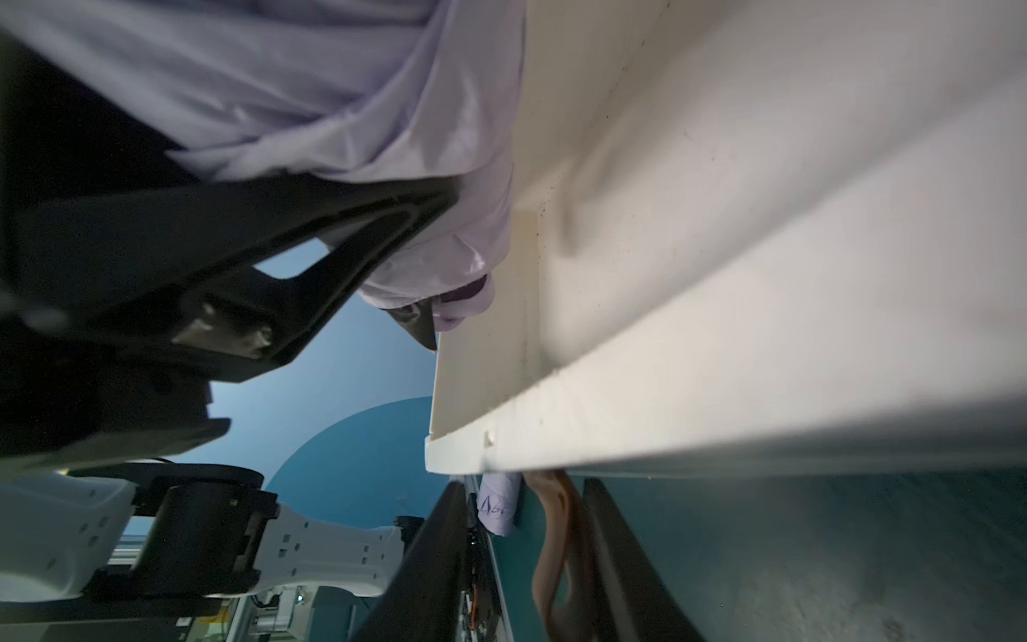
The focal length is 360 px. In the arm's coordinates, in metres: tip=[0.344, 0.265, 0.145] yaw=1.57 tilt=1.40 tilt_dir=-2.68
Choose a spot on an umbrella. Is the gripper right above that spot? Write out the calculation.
Umbrella: at (334, 83)
Where the gripper would land: (849, 536)
Error right in the picture ~ 0.061 m, after correcting for the viewing angle (in raw pixels, the point is left of the landing spot)
Error up in the picture ~ 0.050 m
Picture right, in the arm's axes = (cos(yaw), sin(yaw)) = (cos(1.57), sin(1.57)) = (0.001, 1.000)
Picture up, in the arm's axes = (-sin(yaw), cos(yaw)) = (-1.000, 0.001)
Move = error right * picture right + error up * picture up = 0.061 * (0.001, 1.000) + 0.050 * (-1.000, 0.001) = (-0.050, 0.061) m
New position = tip + move = (0.344, 0.265) + (-0.050, 0.061) = (0.294, 0.326) m
Distance to move = sqrt((-0.050)**2 + 0.061**2) = 0.079 m
Lined up (within 0.02 m)? 0.079 >= 0.02, so no
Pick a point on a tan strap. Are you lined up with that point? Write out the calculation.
Tan strap: at (556, 533)
Where the gripper would land: (849, 536)
Error right in the picture ~ 0.014 m, after correcting for the viewing angle (in raw pixels, the point is left of the landing spot)
Error up in the picture ~ -0.005 m
Picture right, in the arm's axes = (cos(yaw), sin(yaw)) = (cos(1.57), sin(1.57)) = (0.001, 1.000)
Picture up, in the arm's axes = (-sin(yaw), cos(yaw)) = (-1.000, 0.001)
Move = error right * picture right + error up * picture up = 0.014 * (0.001, 1.000) + (-0.005) * (-1.000, 0.001) = (0.005, 0.014) m
New position = tip + move = (0.344, 0.265) + (0.005, 0.014) = (0.349, 0.279) m
Distance to move = sqrt(0.005**2 + 0.014**2) = 0.015 m
Lined up (within 0.02 m)? 0.015 < 0.02, so yes
